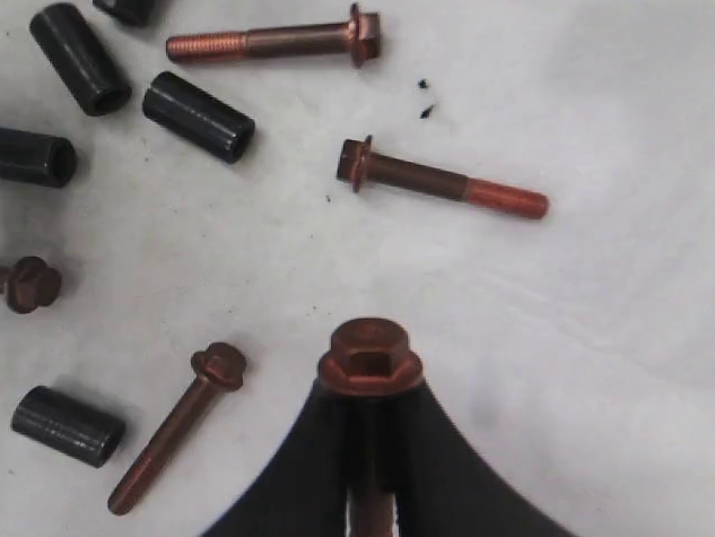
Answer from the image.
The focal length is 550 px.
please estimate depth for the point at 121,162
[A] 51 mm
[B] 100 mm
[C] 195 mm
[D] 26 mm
C
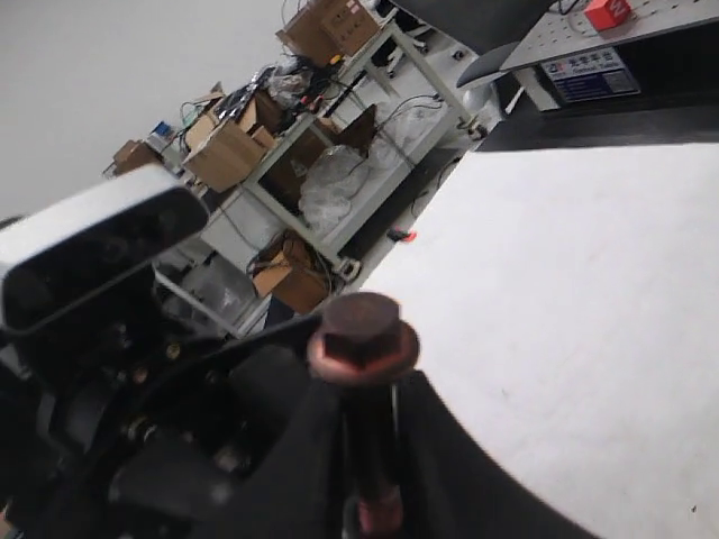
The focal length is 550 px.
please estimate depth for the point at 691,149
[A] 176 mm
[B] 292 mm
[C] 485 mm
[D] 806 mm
C
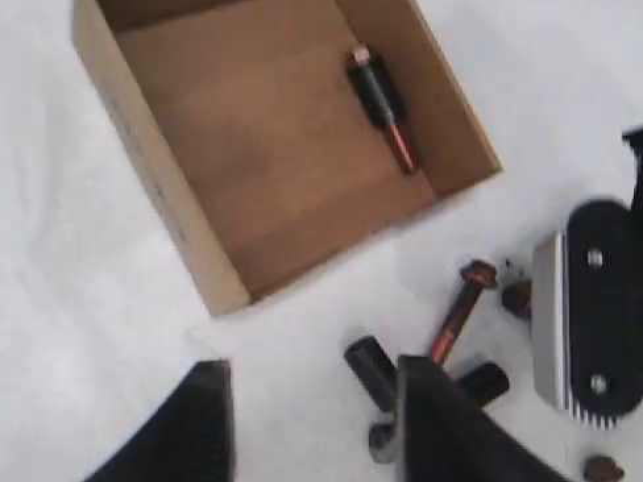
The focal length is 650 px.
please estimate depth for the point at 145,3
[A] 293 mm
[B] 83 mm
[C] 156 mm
A
